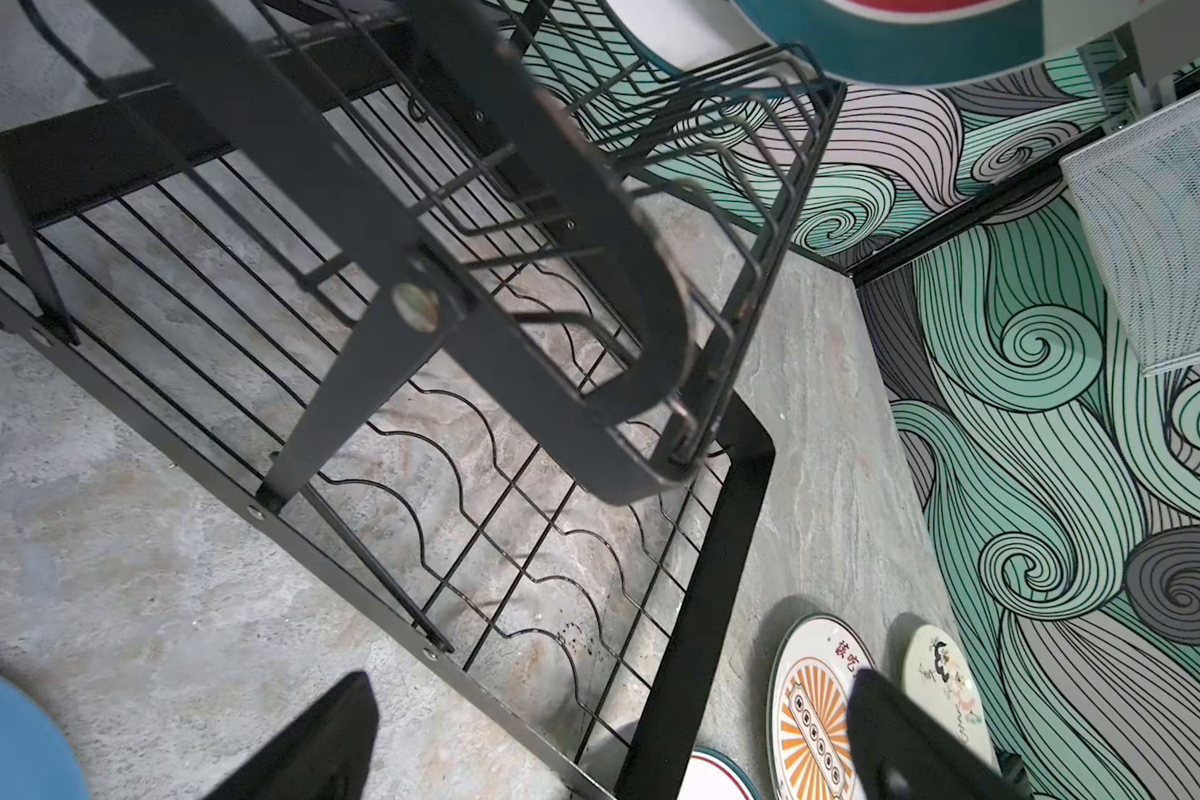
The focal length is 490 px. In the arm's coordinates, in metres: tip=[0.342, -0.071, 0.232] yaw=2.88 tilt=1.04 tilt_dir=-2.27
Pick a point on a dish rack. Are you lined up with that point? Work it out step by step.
Dish rack: pixel (391, 220)
Where the gripper would land if it went straight down: (370, 661)
Gap right in the image ≈ -0.056 m (as if seen from straight overhead; perspective puts the point's pixel right of the landing spot)
Gap up in the image ≈ 0.059 m
Image right, in the arm's axes = (cos(yaw), sin(yaw)) = (cos(2.88), sin(2.88)) = (-0.966, 0.259)
Image up, in the arm's axes = (-sin(yaw), cos(yaw)) = (-0.259, -0.966)
Move = gap right * image right + gap up * image up = -0.056 * (-0.966, 0.259) + 0.059 * (-0.259, -0.966) = (0.039, -0.071) m
Target = tip + move = (0.342, -0.071) + (0.039, -0.071) = (0.381, -0.142) m
Length of the move = sqrt(0.039^2 + (-0.071)^2) = 0.081 m
Lined up (within 0.02 m)? 0.081 >= 0.02, so no
